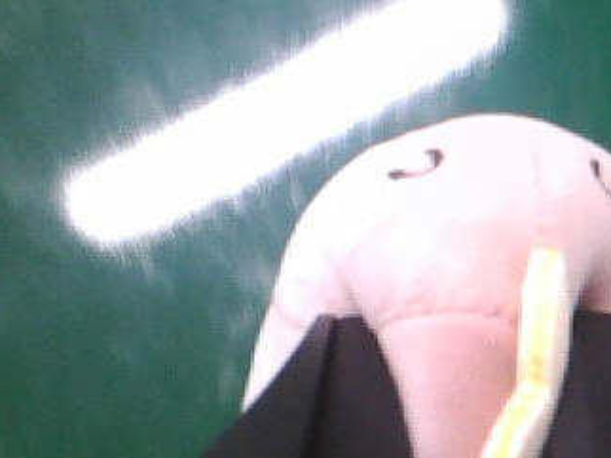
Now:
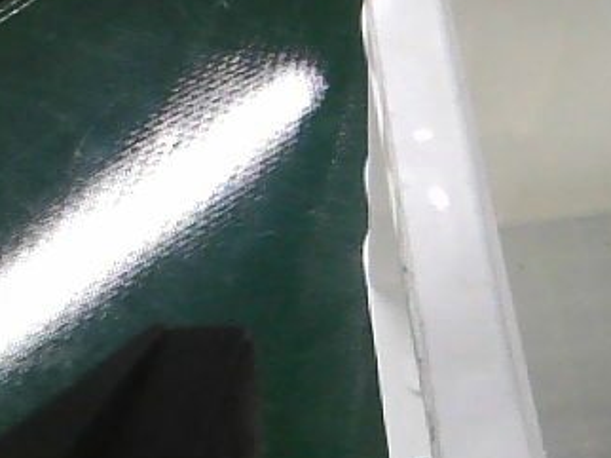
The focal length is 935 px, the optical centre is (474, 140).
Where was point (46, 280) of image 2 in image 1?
[409, 24]
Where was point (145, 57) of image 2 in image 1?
out of view
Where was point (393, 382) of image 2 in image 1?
out of view
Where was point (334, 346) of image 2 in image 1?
out of view
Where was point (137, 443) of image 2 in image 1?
on the gripper
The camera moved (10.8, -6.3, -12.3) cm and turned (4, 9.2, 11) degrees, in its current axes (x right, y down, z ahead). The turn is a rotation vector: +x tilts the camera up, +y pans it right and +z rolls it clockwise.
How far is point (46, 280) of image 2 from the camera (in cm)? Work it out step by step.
Match in image 1: (409, 24)
Lens distortion: small
With the camera's turn undone = (409, 24) rotated by (-4, -9.2, -11) degrees = (241, 117)
Parallax in x = 241 - 46 = 195 px
Pixels from centre = 241 - 474 = -233 px
Depth = (focal length × move right - pixels from centre × move ahead) / parallax = (935 × 10.8 - (-233) × (-12.3)) / 195 = (10098 - 2865.9) / 195 = 7232.1 / 195 = 37.1 cm
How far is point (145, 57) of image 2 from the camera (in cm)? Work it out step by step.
Match in image 1: out of view, so can't triangulate
Depth ≈ 43.0 cm
